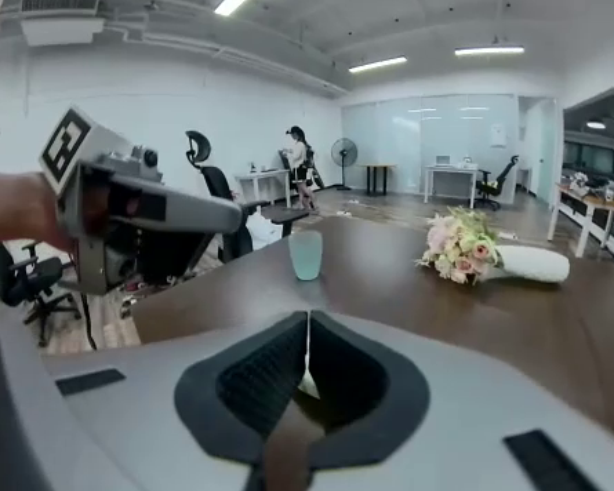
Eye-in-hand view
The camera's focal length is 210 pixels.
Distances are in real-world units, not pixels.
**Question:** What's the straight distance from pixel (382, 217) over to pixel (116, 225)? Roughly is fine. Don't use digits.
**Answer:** three hundred forty-four centimetres

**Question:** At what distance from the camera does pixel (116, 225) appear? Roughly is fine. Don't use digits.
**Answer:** thirteen centimetres

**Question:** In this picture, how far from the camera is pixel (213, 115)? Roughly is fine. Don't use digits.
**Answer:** two hundred eighty-seven centimetres

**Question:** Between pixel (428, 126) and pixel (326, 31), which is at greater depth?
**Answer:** pixel (428, 126)

